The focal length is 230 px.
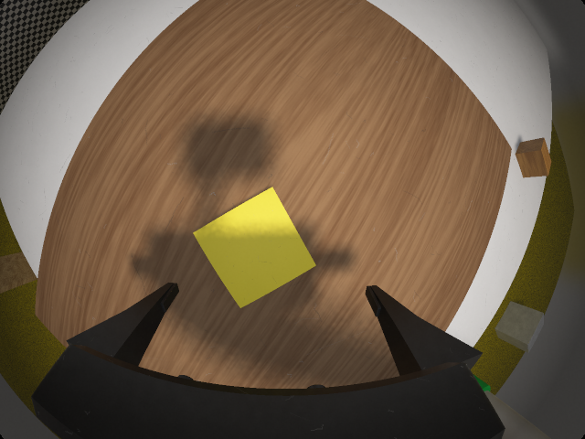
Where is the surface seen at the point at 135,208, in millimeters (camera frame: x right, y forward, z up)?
(-121, 145, 9)

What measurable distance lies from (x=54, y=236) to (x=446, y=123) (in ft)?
1.35

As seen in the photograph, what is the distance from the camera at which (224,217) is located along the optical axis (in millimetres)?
150

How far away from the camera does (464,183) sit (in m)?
0.19

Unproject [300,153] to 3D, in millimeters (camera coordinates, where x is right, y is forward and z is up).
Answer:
(6, 163, 49)

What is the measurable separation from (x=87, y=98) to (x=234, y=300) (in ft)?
0.77

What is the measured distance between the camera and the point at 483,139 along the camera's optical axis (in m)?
0.20

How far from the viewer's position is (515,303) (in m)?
1.43

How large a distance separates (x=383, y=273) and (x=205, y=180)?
0.530 feet

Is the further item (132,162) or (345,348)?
(345,348)

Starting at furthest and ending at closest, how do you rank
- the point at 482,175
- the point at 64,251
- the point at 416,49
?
the point at 482,175 → the point at 416,49 → the point at 64,251

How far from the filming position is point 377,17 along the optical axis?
0.17m

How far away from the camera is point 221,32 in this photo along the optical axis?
14.6 centimetres

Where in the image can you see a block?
(533,158)

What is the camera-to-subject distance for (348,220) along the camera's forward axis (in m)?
0.17

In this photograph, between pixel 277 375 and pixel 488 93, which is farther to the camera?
pixel 488 93

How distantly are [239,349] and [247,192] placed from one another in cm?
12.8

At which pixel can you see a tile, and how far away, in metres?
[255,248], 0.154 metres

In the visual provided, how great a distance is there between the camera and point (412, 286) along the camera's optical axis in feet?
0.61
